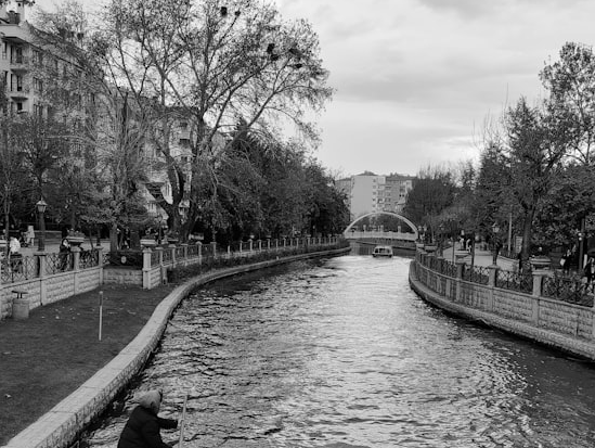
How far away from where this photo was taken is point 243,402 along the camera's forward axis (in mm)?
15264

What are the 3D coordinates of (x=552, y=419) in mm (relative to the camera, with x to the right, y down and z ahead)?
(5435, 4157, 14435)

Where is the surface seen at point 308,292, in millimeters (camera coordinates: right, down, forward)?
(640, 3972, 40220)

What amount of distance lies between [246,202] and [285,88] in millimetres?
6905

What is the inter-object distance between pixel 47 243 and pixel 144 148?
634 inches

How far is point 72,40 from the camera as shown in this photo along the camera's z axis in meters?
36.2

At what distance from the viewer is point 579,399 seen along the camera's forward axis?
52.5ft

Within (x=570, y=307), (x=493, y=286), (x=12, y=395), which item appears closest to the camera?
(x=12, y=395)

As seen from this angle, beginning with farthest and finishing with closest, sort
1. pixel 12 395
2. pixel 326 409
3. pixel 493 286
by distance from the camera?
pixel 493 286
pixel 326 409
pixel 12 395

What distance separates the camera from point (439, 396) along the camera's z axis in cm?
1636

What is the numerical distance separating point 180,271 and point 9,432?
93.0 feet

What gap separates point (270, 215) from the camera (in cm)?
5955

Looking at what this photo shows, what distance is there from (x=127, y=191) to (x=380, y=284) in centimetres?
1891

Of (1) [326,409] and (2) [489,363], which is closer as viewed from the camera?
(1) [326,409]

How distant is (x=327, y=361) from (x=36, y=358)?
8071 mm

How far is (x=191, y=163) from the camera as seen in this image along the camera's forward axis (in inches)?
1478

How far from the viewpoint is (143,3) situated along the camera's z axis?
35777mm

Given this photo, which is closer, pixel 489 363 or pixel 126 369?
pixel 126 369

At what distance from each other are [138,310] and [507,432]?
1608cm

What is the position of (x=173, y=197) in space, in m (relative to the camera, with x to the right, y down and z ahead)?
(-7.12, -1.45, 41.00)

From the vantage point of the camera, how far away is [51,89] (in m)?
36.9

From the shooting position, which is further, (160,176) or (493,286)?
(160,176)

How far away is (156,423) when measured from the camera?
26.6 ft
